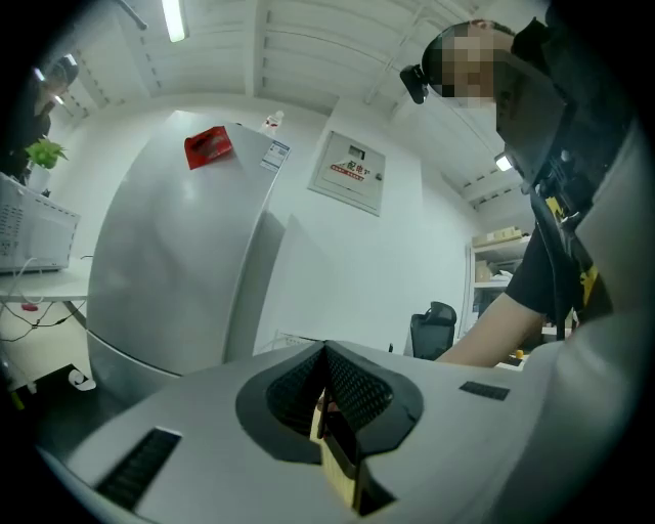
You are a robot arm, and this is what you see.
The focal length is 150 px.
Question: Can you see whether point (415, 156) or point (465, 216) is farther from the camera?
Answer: point (465, 216)

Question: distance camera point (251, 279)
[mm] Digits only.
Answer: 866

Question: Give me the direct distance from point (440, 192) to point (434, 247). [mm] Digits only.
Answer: 789

